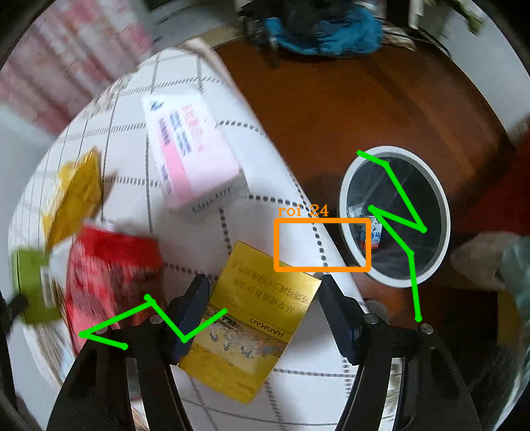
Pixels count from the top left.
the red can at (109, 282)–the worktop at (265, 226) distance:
0.096 meters
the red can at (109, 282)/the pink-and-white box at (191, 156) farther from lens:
The pink-and-white box
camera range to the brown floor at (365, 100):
0.614 meters
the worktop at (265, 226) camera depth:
0.129 meters
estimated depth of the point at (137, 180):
0.142 meters
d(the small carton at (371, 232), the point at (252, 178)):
0.458 meters
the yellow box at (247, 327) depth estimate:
0.097 meters
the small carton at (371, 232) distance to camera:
0.484 meters
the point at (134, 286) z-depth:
0.086 meters
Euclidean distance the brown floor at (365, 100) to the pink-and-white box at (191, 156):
0.810 meters
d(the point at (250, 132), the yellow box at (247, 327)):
0.129 meters
